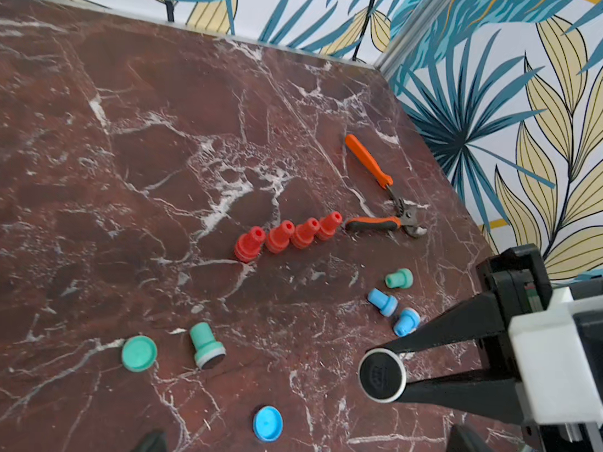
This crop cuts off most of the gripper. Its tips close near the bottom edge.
Input: 0.41 metres forward along the gripper axis — would that still leave it short of the blue cap at (268, 424)? (yes/no)
Output: no
Input: Which way is the blue cap at (268, 424) from the fingertips, left or right, and how far? A rough figure will do.
Output: 0.04 metres left
